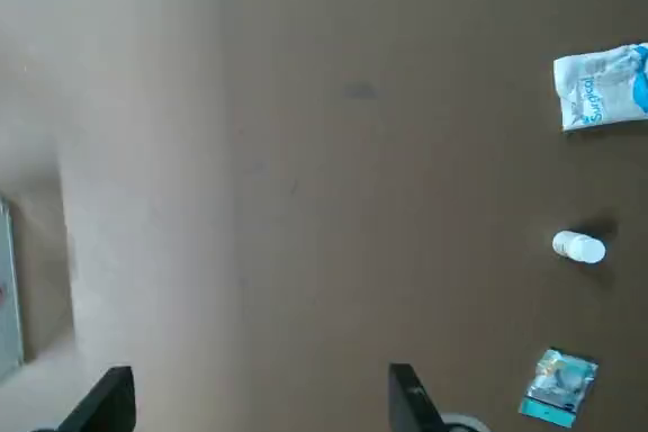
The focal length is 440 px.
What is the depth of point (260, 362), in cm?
60.6
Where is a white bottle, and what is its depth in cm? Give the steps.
Pixel: (578, 246)
Edge pixels: (575, 261), (582, 234)
Span in the image = √((582 - 575)² + (261 - 234)²) = 28 px
Physical span ≈ 3.4 cm
Distance = focal length × physical span / span in the image = 440 × 3.4 / 28 = 53.4 cm
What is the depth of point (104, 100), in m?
0.57
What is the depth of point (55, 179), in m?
0.59
